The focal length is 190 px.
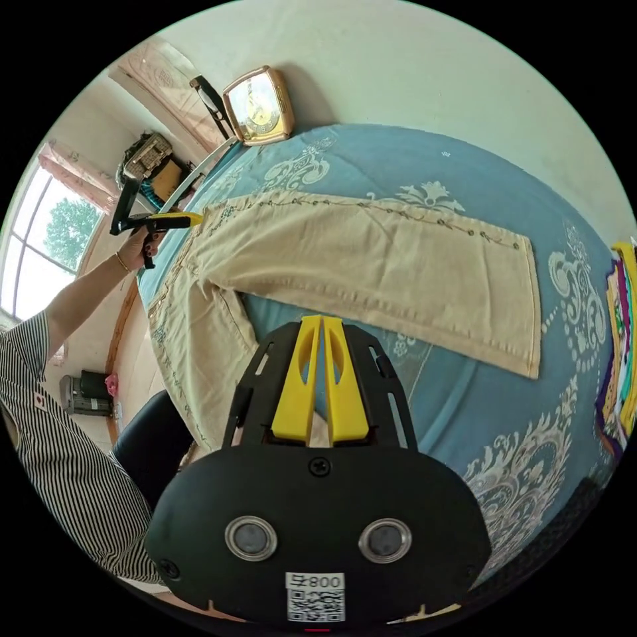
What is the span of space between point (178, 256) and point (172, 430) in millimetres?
515

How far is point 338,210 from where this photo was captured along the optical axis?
298 mm

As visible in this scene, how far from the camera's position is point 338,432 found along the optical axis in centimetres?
6.0

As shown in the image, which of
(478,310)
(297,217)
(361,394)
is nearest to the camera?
(361,394)

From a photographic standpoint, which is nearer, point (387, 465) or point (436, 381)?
point (387, 465)

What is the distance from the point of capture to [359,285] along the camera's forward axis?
26.2cm

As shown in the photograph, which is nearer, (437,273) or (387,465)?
(387,465)

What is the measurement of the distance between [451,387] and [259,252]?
0.38 metres

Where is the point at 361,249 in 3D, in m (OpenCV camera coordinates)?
(0.068, -0.116, 0.274)

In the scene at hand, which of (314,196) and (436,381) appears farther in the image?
(314,196)

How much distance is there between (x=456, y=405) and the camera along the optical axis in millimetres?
181

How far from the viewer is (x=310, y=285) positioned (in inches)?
10.83

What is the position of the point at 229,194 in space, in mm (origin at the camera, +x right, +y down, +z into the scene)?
(-304, -446, 511)

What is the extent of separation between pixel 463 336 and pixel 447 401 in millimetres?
85

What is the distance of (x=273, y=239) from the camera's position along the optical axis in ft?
1.08

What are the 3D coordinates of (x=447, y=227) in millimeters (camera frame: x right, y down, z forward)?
(211, -157, 237)

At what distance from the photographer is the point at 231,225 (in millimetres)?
409

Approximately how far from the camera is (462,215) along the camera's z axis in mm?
230

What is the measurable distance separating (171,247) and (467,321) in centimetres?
90.3

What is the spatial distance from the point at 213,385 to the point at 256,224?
0.34 m

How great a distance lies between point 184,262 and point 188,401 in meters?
0.40

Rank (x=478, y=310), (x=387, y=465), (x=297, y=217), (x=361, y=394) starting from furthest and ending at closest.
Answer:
(x=297, y=217) → (x=478, y=310) → (x=361, y=394) → (x=387, y=465)

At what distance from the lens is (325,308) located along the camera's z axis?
0.27 meters
